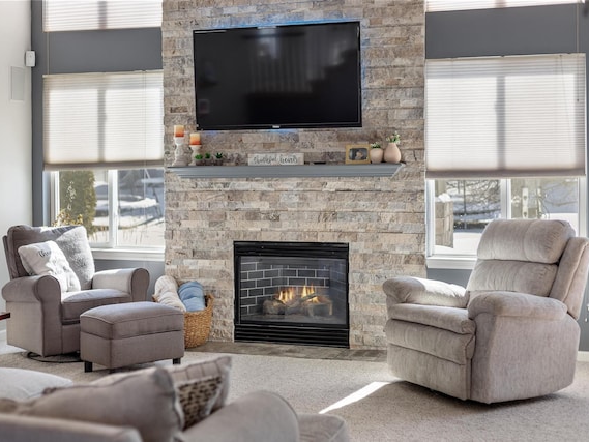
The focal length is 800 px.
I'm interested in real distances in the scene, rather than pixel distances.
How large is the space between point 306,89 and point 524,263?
2.07 m

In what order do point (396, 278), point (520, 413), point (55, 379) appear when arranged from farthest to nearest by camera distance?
point (396, 278)
point (520, 413)
point (55, 379)

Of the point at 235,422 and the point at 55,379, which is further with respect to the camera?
the point at 55,379

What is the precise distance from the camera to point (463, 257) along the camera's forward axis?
19.4ft

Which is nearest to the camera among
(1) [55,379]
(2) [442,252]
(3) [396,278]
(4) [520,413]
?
(1) [55,379]

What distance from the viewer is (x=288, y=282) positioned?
6.17 metres

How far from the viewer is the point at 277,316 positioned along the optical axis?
6.19 metres

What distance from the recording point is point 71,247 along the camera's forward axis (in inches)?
234

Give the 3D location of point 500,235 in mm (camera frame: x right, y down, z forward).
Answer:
(1294, 91, 5042)

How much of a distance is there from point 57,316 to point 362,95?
2.66 meters

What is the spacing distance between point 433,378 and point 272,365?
1.26 metres

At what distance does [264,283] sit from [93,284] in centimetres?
129

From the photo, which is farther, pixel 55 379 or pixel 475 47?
pixel 475 47

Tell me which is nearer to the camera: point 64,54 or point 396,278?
point 396,278

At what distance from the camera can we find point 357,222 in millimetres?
5910

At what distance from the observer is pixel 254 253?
20.2 ft

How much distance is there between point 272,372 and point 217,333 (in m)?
1.18

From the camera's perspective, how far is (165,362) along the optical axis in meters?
5.52

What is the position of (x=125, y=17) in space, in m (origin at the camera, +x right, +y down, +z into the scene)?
(-1.39, -1.68, 6.59)

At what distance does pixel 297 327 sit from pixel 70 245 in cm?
181

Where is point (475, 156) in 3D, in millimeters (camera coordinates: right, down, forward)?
(1308, -463, 5792)

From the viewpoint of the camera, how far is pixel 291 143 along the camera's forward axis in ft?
19.9

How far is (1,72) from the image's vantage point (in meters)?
6.45
